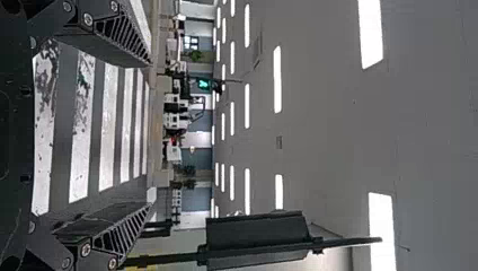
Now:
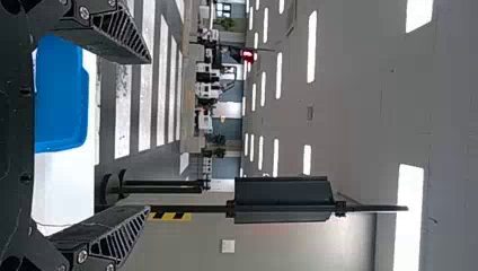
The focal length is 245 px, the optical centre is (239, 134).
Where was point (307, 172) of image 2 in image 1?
[280, 201]
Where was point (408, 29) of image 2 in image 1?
[364, 66]
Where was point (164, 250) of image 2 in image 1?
out of view
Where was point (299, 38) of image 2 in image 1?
[265, 71]
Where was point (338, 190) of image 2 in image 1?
[312, 220]
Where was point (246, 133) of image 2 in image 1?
[216, 163]
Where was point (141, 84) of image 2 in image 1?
[103, 117]
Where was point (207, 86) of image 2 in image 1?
[176, 116]
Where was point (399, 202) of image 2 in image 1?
[371, 232]
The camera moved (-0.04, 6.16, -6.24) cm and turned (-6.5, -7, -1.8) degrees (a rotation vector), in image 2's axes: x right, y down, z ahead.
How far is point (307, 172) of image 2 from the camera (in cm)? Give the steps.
Match in image 1: (280, 201)
Lens distortion: small
With the camera's turn undone = (280, 201) rotated by (6.5, 7, 1.8) degrees = (308, 175)
Shift in y = 175 - 172 = 3 px, too small to triangulate
Depth by eye ~ 438.4 cm
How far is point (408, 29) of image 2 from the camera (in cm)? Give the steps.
Match in image 1: (364, 66)
Lens distortion: small
With the camera's turn undone = (364, 66) rotated by (6.5, 7, 1.8) degrees = (414, 33)
Shift in x = 414 - 408 = 6 px, too small to triangulate
Depth by eye ~ 213.7 cm
